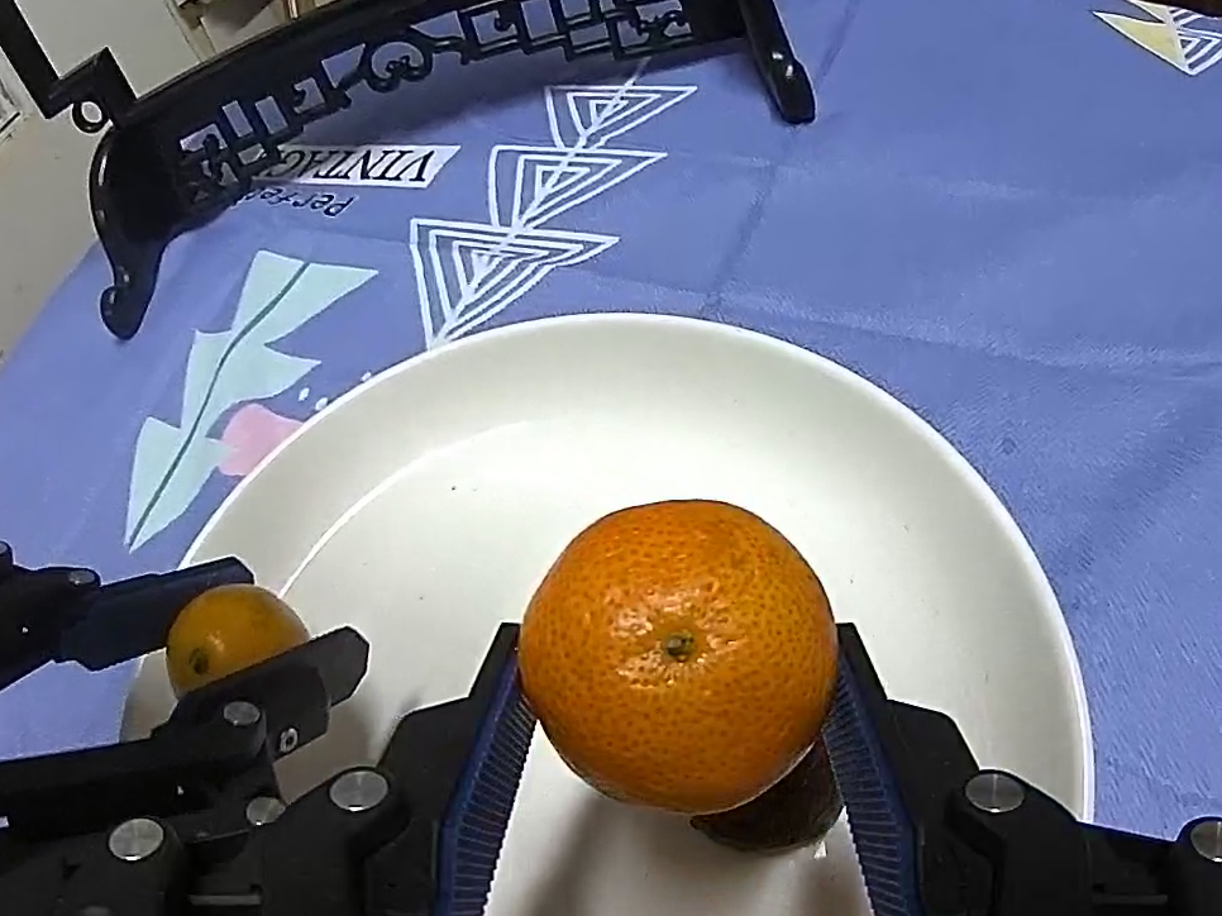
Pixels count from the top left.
Hey, how would you shift the plate near (419,506) so it ends up where the small orange fruit near (678,638) is? Use the camera's left/right, up/down and forward/back. In millimetres, please.

Right 81 millimeters / down 5 millimeters / back 139 millimeters.

Does the small orange fruit near (678,638) measure under 81 millimeters across?

Yep.

